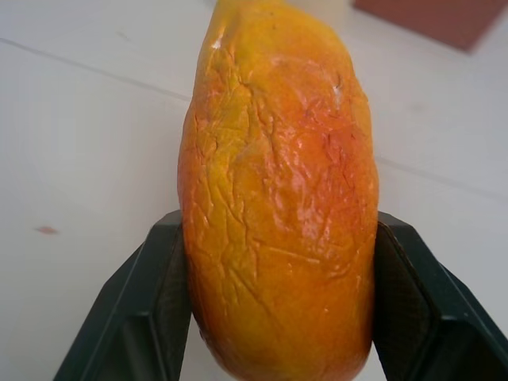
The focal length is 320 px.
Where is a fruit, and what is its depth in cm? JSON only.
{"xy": [278, 198], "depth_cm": 6.1}
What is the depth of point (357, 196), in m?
0.067
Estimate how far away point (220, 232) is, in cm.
6.3
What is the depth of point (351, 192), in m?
0.066
